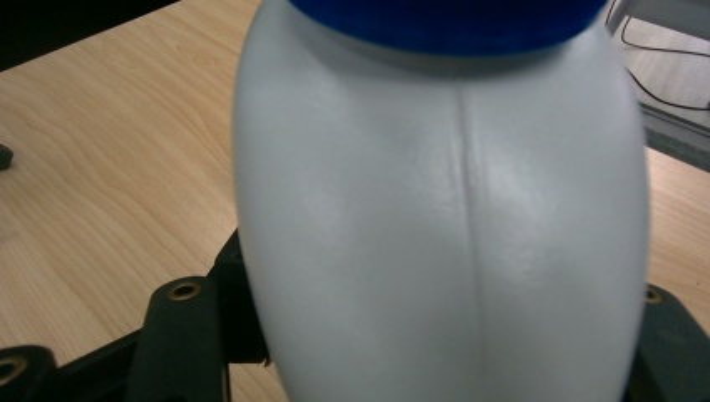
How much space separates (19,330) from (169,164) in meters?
0.165

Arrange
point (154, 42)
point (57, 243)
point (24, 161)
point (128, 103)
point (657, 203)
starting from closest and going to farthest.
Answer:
point (57, 243)
point (657, 203)
point (24, 161)
point (128, 103)
point (154, 42)

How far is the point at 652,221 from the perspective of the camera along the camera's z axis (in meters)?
0.310

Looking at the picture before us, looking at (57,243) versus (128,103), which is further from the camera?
(128,103)

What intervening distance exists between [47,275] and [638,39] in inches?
86.20

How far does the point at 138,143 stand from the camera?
1.180ft

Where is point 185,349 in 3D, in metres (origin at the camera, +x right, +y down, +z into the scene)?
(-0.029, 0.026, 0.062)

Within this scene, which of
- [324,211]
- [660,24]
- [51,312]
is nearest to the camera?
[324,211]

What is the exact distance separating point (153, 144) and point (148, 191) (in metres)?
0.060

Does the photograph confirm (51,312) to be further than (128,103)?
No

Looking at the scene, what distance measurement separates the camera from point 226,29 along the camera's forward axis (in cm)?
49.3

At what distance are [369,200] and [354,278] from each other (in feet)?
0.043

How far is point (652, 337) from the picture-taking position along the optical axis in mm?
64

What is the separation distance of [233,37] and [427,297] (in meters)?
0.510

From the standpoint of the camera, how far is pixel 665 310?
2.77 inches

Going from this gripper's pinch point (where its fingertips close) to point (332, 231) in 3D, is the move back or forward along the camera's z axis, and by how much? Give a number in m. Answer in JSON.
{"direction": "back", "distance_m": 0.052}

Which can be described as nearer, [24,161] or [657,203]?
[657,203]

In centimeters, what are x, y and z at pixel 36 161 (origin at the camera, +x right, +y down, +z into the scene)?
(-30.3, -3.7, 34.4)

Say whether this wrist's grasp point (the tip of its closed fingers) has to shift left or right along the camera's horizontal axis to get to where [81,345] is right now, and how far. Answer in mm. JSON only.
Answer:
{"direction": "left", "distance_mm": 194}

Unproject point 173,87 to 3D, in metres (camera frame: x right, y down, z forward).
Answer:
(-0.206, -0.128, 0.412)

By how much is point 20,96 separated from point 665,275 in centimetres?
64.7

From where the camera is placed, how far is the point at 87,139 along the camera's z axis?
0.362 metres

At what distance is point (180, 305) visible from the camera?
0.072 meters

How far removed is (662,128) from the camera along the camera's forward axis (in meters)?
1.307

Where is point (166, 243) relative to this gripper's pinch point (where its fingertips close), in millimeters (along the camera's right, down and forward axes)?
(-160, 28, 179)

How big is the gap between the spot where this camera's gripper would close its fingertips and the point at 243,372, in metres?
0.181

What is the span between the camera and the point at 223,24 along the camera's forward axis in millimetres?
501
